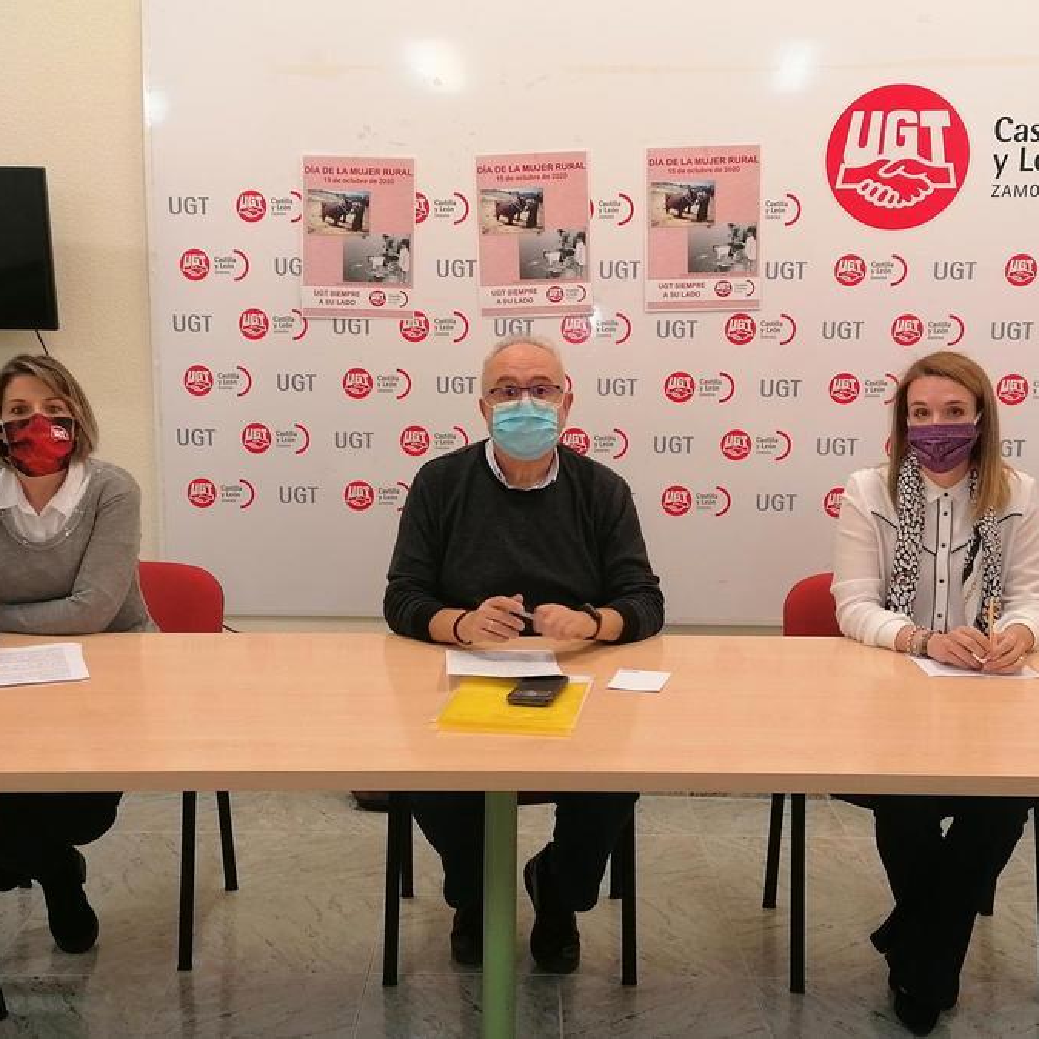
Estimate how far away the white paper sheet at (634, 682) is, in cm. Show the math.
Opposite edges: (609, 679), (667, 683)
True span across the view ≈ 10.7 cm
Apparent span = √((667 - 609)² + (683 - 679)²) = 58 px
Focal length ≈ 1090 px
Depth = focal length × true span / apparent span = 1090 × 10.7 / 58 = 201.1 cm
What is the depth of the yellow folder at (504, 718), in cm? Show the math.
Opposite edges: (441, 708), (581, 708)
True span across the view ≈ 23.0 cm
Apparent span = 581 - 441 = 140 px
Depth = focal length × true span / apparent span = 1090 × 23.0 / 140 = 179.1 cm
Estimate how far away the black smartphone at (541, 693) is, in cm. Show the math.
Opposite edges: (507, 694), (564, 689)
True span across the view ≈ 9.9 cm
Apparent span = √((564 - 507)² + (694 - 689)²) = 57 px
Depth = focal length × true span / apparent span = 1090 × 9.9 / 57 = 189.3 cm
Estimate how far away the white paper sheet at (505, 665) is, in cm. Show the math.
Opposite edges: (445, 664), (560, 666)
True span across the view ≈ 22.1 cm
Apparent span = √((560 - 445)² + (666 - 664)²) = 115 px
Depth = focal length × true span / apparent span = 1090 × 22.1 / 115 = 209.5 cm
